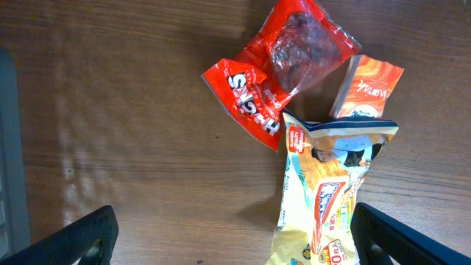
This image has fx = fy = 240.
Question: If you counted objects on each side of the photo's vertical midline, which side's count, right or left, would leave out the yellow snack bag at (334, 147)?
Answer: Left

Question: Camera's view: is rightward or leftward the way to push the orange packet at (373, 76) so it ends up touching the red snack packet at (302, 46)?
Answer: Leftward

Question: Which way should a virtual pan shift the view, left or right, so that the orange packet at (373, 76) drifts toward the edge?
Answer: Left

